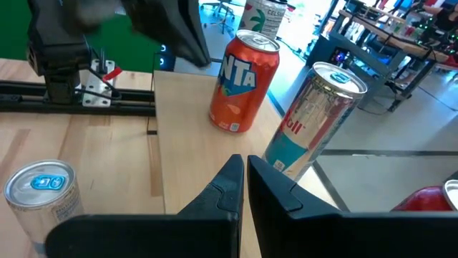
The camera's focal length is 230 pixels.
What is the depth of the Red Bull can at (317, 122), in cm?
21.2
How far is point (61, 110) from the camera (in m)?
0.448
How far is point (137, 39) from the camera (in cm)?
136.3
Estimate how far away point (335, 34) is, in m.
3.192
